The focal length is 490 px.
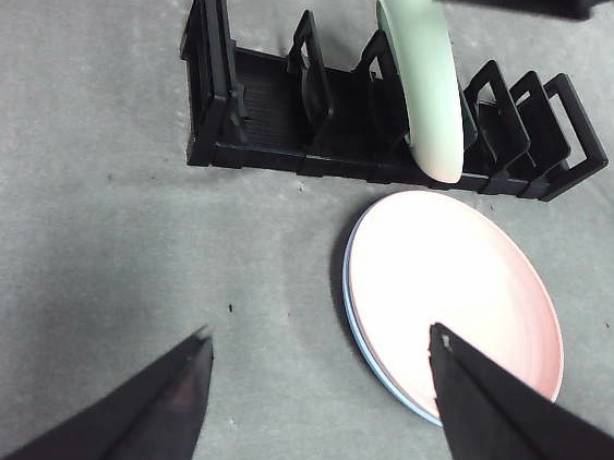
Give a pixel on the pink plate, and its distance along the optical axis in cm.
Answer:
[456, 288], 43.3 cm

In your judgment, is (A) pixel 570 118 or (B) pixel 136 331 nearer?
(B) pixel 136 331

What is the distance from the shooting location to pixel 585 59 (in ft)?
2.448

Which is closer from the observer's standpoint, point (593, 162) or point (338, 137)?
point (338, 137)

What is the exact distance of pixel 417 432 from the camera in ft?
1.169

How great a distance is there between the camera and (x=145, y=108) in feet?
1.257

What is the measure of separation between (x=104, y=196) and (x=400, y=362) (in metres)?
0.244

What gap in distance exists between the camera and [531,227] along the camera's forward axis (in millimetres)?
514

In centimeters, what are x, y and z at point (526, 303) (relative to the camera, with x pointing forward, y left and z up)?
(43.9, -19.5, -6.6)

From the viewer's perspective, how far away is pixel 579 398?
436 mm

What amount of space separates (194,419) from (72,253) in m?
0.240

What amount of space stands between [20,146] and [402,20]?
266 mm

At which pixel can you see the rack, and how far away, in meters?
(261, 112), 0.420 meters

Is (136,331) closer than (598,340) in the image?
Yes

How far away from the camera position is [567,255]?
0.517 m

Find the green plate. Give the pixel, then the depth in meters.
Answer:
(423, 81), 0.333 meters

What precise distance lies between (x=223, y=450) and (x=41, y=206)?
188mm

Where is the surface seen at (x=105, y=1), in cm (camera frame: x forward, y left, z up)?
(41.3, 16.6, 18.9)

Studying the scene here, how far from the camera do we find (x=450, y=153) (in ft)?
1.168

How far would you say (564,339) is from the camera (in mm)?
461
